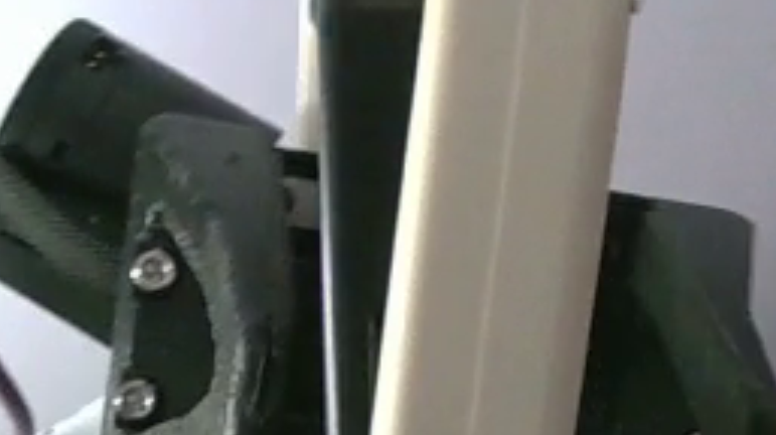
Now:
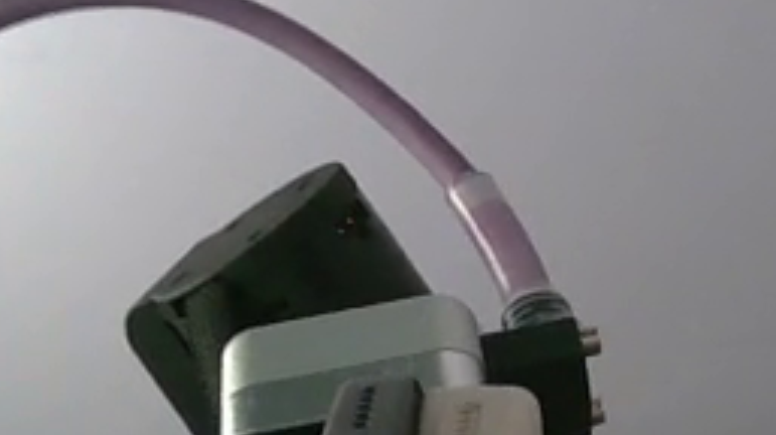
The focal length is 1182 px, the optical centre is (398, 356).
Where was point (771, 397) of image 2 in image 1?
[693, 182]
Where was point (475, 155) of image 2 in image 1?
hidden
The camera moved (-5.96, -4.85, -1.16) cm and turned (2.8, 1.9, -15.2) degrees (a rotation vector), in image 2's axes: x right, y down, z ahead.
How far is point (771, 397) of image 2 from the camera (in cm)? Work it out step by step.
Match in image 1: (693, 182)
Lens distortion: small
Corrected for the turn = (693, 182) rotated by (-2.8, -1.9, 15.2) degrees = (678, 318)
Disparity in x = 678 − 771 = -93 px
Pixels from centre = 678 − 398 = 280 px
Depth = (focal length × move right − pixels from centre × move ahead) / disparity = (1182 × (-5.96) − 280 × (-1.16)) / (-93) = (-7044.72 − (-324.8)) / (-93) = -6719.92 / (-93) = 72.3 cm
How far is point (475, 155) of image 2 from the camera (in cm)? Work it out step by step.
Match in image 1: hidden, so can't triangulate
Depth by eye ≈ 70.2 cm
